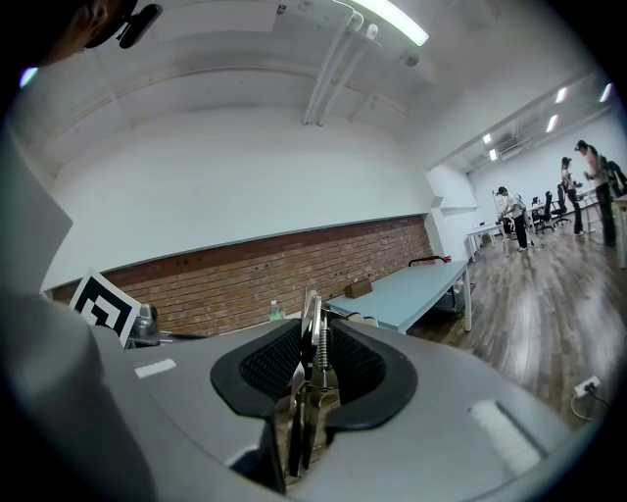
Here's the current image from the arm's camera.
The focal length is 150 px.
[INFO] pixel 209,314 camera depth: 91.1 cm
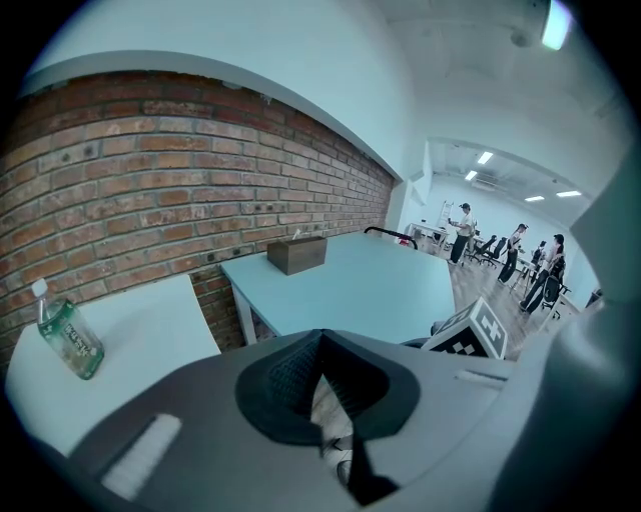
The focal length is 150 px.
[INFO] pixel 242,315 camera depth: 61.6 cm
